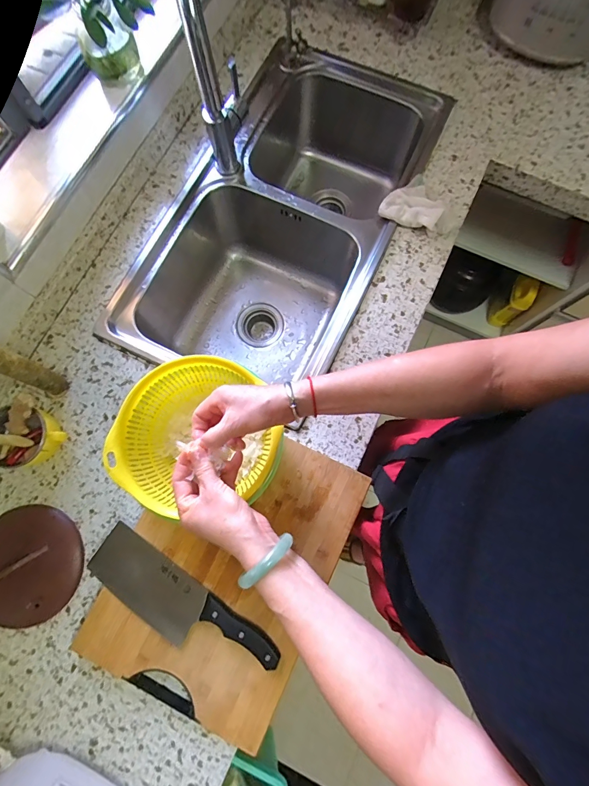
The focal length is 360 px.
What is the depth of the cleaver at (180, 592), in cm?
50.0
